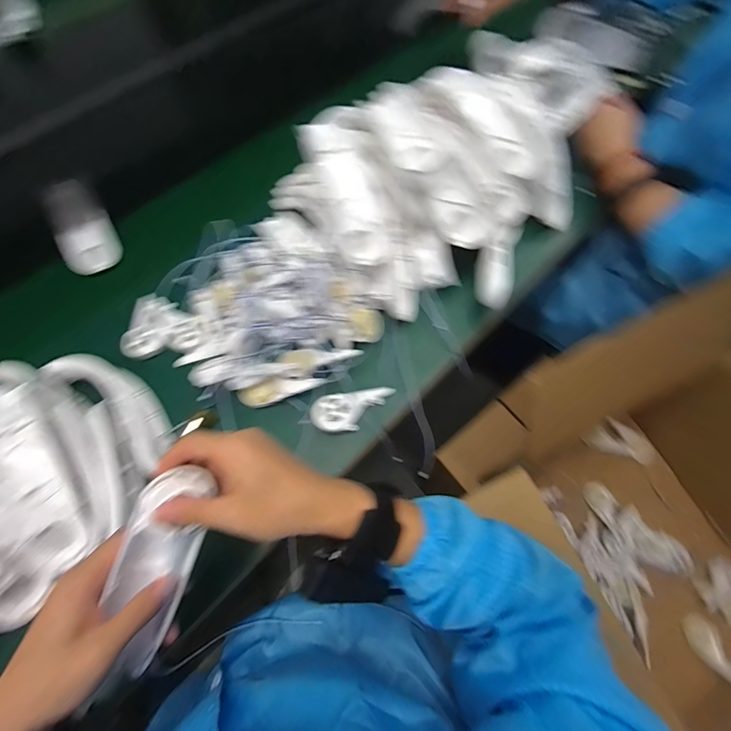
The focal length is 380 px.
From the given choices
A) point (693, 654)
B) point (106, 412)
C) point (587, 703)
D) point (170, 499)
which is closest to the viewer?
point (587, 703)

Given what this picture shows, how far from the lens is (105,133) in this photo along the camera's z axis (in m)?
0.757

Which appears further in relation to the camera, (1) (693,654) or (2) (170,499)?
(1) (693,654)

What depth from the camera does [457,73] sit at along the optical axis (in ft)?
1.684

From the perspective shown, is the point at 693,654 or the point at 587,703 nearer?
the point at 587,703

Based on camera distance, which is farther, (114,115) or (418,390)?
(114,115)

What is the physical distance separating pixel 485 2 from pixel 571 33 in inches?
6.65

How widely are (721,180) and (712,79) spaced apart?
0.496 feet

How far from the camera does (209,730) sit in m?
0.306

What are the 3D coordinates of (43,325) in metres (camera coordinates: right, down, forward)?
(-0.447, -0.055, 0.519)

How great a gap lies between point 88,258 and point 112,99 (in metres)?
0.385

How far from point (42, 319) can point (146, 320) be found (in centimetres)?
16.5

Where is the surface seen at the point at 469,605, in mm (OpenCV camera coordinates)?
(79, 183, 285)

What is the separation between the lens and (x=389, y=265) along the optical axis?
0.474 m

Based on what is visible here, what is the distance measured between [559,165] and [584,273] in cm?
26.4

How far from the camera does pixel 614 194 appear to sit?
557 mm

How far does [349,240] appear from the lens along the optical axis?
0.467 m

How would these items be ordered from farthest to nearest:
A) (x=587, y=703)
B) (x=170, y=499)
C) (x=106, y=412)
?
(x=106, y=412) > (x=170, y=499) > (x=587, y=703)

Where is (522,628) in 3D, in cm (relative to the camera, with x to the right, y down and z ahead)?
(11.2, 18.7, 26.6)

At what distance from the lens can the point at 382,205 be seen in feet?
1.527

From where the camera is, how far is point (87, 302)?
53.7 centimetres

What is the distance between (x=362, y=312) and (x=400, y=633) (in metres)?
0.366

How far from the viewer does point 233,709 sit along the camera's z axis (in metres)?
0.322
